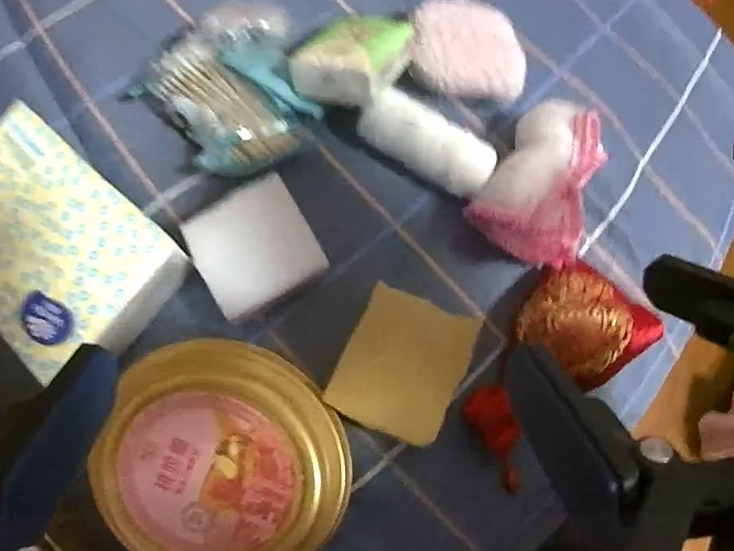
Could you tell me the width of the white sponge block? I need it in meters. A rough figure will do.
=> ~0.06 metres
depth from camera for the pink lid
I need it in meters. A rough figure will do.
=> ~0.18 metres
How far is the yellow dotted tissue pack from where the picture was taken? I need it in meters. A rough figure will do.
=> ~0.20 metres
